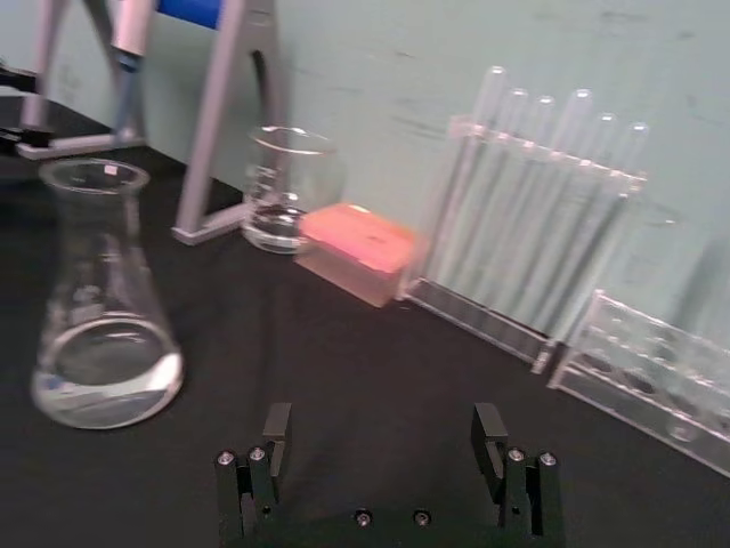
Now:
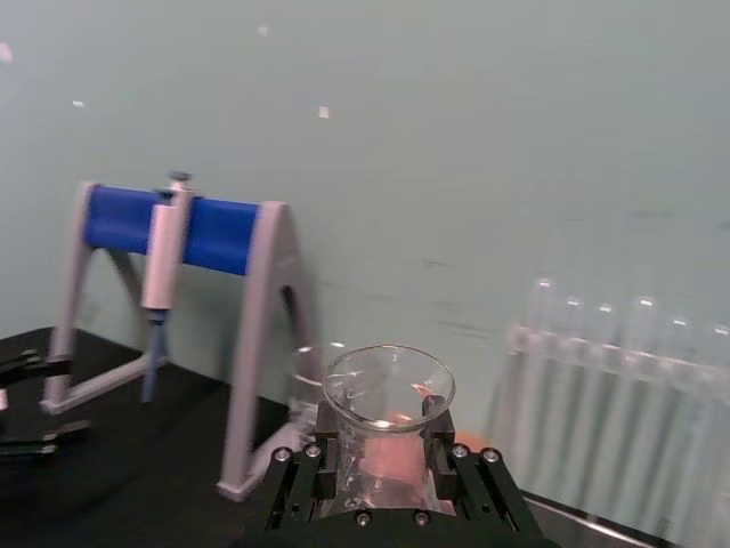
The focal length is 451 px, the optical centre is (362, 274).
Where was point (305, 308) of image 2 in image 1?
[273, 84]
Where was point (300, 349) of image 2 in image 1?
[265, 128]
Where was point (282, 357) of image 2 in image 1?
[250, 145]
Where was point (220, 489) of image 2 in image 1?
[173, 232]
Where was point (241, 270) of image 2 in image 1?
[212, 23]
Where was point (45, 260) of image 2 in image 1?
[23, 25]
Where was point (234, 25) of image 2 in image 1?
out of view
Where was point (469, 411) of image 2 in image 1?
[409, 207]
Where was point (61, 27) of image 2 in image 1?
out of view
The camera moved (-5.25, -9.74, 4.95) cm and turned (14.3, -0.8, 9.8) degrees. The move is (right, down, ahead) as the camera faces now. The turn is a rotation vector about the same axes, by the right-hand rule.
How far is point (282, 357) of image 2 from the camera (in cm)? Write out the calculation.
Same point in image 1: (250, 145)
Lens distortion: small
Without the rotation = (250, 145) rotated by (-14.3, 0.8, -9.8) degrees = (250, 280)
Disparity in y = 280 - 357 = -77 px
Pixels from centre = 280 - 274 = 6 px
Depth = (focal length * move down - pixels from centre * move ahead) / disparity = (451 * (-9.74) - 6 * 4.95) / (-77) = (-4392.74 - 29.7) / (-77) = -4422.44 / (-77) = 57.4 cm
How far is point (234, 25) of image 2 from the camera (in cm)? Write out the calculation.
Same point in image 1: out of view, so can't triangulate
Depth by eye ~ 49.0 cm
